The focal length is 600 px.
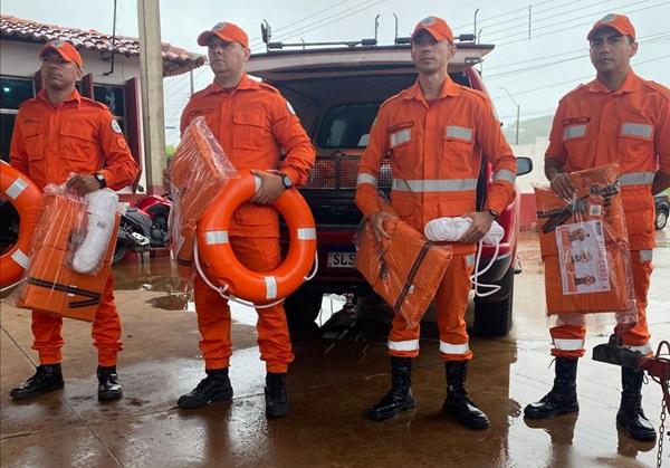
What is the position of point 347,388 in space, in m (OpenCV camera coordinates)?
(0.07, 0.86, 3.36)

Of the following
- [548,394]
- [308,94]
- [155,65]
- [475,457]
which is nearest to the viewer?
[475,457]

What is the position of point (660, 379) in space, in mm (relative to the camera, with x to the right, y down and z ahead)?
(1316, 587, 2424)

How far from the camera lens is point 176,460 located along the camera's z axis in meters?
2.53

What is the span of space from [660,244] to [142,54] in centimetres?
937

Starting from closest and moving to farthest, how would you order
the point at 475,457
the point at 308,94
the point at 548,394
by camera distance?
the point at 475,457, the point at 548,394, the point at 308,94

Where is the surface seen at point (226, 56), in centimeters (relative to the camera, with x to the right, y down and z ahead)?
(-54, -87, 296)

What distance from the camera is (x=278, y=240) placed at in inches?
120

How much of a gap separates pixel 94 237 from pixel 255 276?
0.86 m

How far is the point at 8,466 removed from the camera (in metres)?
2.49

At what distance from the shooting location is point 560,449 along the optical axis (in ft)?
8.54

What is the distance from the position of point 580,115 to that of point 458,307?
1.07m

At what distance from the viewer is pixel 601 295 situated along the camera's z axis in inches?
104

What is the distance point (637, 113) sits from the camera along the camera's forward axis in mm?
2656

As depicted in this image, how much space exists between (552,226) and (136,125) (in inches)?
352

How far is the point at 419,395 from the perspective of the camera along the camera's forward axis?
3.22 metres

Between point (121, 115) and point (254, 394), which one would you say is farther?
point (121, 115)

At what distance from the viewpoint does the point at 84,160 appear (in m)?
3.16

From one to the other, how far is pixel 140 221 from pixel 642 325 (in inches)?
246

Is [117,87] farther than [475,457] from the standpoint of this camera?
Yes

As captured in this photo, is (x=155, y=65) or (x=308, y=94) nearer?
(x=308, y=94)

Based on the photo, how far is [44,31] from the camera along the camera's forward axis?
999 centimetres

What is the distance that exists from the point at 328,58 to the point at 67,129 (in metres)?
1.61
